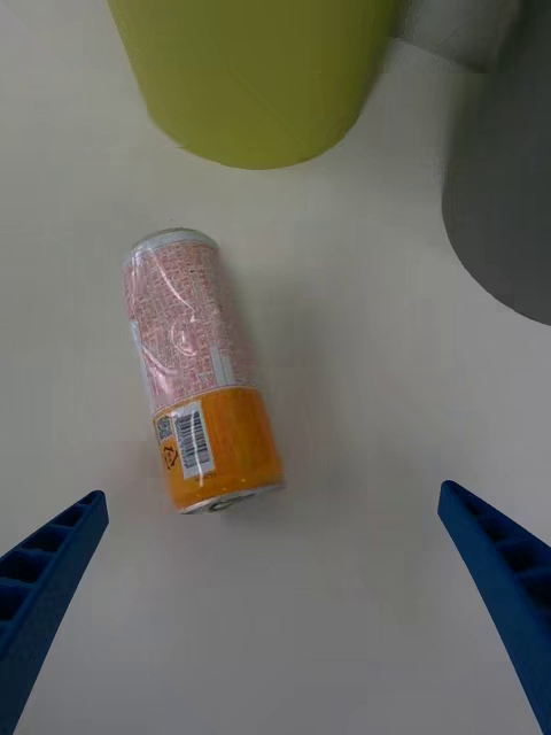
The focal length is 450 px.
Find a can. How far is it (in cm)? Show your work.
Pixel: (201, 373)
Endpoints: (147, 382), (251, 354)
Apparent span = √((251 - 147)² + (382 - 354)²) = 108 px
Real span ≈ 4.9 cm
Depth = focal length · real span / apparent span = 450 · 4.9 / 108 = 20.4 cm
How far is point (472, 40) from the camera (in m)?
0.32
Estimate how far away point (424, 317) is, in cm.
26.6
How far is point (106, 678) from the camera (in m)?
0.20
